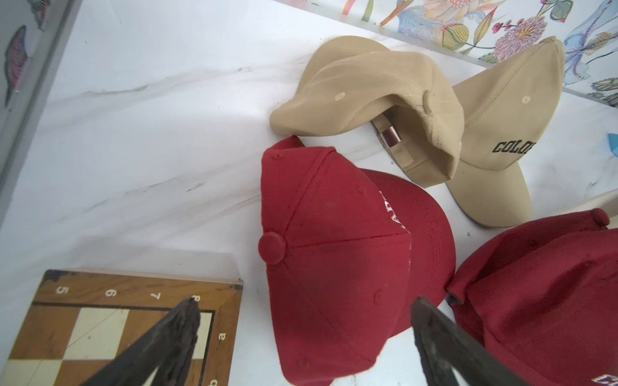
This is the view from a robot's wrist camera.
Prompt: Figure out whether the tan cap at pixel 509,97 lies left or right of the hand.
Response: Right.

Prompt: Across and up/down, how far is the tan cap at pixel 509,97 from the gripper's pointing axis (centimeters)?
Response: Right by 23.2 cm, then up by 6.3 cm.

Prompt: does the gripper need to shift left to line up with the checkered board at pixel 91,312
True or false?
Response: True.

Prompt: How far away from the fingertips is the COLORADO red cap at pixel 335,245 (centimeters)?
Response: 3.5 cm.

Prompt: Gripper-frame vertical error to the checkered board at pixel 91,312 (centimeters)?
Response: Down by 3.6 cm.

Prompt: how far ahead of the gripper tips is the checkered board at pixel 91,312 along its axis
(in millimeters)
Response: 24 mm.

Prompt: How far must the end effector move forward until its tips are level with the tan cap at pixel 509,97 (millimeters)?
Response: 201 mm.

